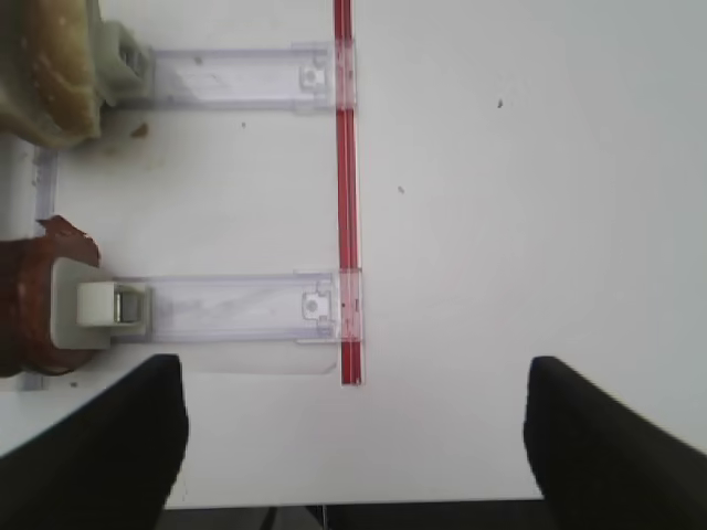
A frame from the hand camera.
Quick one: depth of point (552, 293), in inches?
11.5 in
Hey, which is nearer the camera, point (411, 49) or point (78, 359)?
point (78, 359)
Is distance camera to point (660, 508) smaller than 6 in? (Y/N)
Y
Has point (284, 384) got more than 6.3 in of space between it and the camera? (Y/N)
Y
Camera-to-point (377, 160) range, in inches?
11.8 in
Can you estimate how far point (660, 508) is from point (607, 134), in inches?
10.8 in
